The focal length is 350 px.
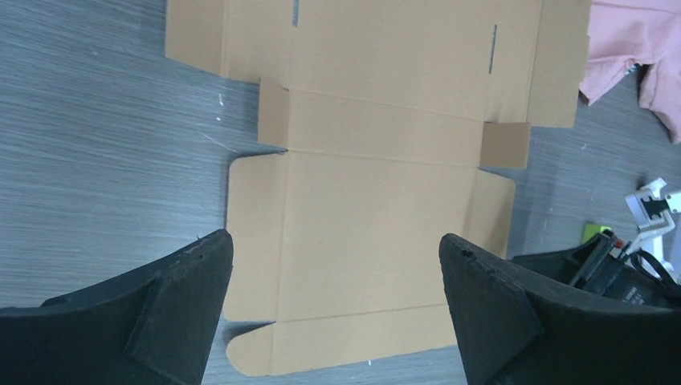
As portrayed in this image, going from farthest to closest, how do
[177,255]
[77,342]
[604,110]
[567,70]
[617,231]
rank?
[617,231] → [604,110] → [567,70] → [177,255] → [77,342]

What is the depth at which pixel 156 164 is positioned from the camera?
30.5 cm

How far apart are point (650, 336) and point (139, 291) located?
9.6 cm

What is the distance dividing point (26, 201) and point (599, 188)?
2.391 ft

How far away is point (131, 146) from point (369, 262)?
26.7 cm

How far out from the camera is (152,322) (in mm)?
85

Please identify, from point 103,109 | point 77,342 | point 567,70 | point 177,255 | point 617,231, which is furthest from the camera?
point 617,231

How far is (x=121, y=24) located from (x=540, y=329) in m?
0.348

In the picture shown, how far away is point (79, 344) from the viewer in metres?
0.061

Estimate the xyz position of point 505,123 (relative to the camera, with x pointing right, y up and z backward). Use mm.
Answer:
(212, 91, -444)

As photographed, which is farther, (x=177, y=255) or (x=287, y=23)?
(x=287, y=23)

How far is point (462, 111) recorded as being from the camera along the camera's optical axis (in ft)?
1.403

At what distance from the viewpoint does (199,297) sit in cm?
11.2

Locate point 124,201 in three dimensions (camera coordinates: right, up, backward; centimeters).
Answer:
(-18.7, -0.6, -29.9)

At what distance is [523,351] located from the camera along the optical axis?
80 mm

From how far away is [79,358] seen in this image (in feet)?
0.202

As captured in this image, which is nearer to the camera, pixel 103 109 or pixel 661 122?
pixel 103 109

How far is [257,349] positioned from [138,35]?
1.032 feet

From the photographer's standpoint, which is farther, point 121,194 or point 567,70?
point 567,70

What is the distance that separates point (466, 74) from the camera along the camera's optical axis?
42.3 cm

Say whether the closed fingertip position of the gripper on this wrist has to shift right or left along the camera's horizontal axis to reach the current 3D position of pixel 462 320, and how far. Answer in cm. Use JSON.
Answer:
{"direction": "right", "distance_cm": 4.5}

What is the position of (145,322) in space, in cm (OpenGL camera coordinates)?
(-4.6, -3.0, -8.2)

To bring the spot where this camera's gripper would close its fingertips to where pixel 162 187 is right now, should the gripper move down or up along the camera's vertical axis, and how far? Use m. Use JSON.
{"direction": "up", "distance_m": 0.025}

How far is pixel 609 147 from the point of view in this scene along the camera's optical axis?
0.554m

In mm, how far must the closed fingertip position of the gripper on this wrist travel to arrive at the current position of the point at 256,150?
213

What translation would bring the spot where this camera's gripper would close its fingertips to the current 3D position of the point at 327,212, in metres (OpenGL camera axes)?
(-0.012, -0.001, -0.225)

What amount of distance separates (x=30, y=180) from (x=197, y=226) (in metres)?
0.129
